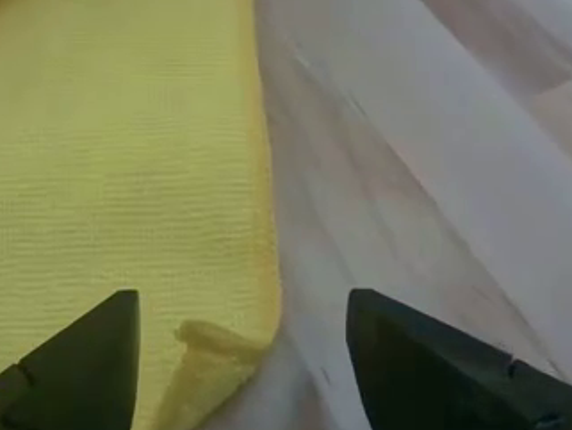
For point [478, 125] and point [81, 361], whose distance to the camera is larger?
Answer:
point [478, 125]
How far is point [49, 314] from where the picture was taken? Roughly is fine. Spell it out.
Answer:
thirteen centimetres
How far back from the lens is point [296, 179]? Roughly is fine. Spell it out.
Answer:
sixteen centimetres
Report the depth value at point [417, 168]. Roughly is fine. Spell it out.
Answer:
seventeen centimetres
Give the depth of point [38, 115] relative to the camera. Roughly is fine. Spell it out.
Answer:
fifteen centimetres
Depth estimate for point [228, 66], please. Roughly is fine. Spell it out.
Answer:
seventeen centimetres
